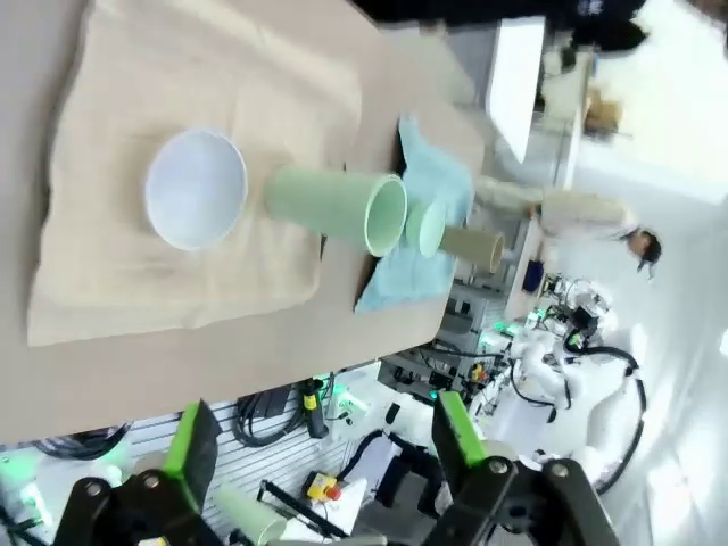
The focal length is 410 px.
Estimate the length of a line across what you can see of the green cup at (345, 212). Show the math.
True size ≈ 17.2 cm
Endpoints: (266, 206), (405, 217)
Apparent size = √((405 - 266)² + (217 - 206)²) = 139 px
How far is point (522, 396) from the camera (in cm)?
243.4
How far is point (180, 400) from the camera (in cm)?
48.1
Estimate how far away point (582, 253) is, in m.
4.330
